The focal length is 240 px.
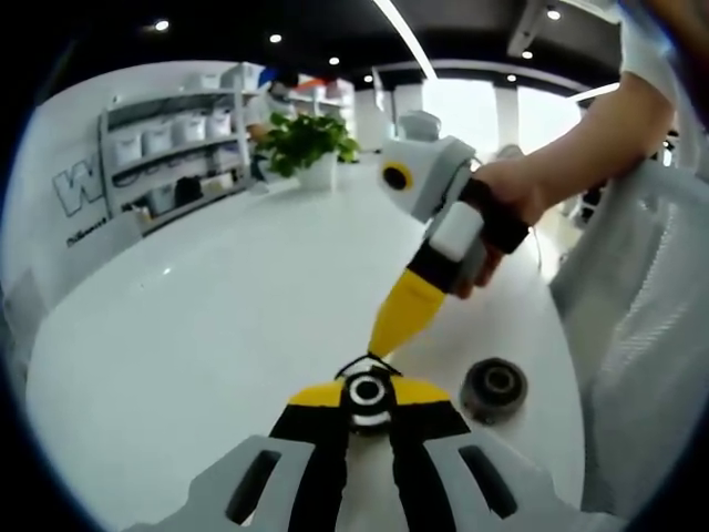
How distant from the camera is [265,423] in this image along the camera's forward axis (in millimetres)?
117

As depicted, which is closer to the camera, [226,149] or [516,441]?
[516,441]

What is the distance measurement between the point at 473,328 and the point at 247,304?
22.3 centimetres

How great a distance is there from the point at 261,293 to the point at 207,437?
0.169 m

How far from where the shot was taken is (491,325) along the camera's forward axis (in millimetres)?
177

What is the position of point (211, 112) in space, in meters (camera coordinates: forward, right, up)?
(1.842, -1.771, 1.867)

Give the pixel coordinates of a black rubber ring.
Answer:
[362,362]

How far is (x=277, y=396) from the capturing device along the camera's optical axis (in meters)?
0.136

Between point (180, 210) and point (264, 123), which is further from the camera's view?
point (180, 210)

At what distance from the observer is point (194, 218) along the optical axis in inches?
28.31

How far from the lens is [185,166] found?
1.872 m

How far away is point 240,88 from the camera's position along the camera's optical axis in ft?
5.264

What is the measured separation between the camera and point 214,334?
0.190 metres

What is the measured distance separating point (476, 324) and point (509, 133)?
209.36 inches

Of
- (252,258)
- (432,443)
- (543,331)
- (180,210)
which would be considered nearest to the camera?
(432,443)

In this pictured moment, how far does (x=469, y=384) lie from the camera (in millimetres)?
115

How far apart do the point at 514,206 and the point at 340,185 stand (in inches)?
30.09

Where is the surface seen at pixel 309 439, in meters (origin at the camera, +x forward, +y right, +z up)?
(0.063, -0.018, -0.056)
